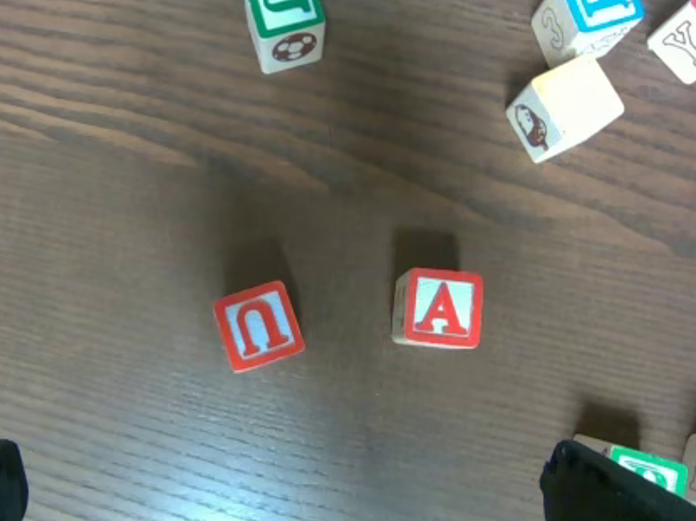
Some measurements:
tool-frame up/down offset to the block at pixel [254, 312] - Down: 3.5 centimetres.
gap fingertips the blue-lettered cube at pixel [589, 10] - 24.4 centimetres.
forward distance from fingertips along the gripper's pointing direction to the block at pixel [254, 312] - 12.0 centimetres.
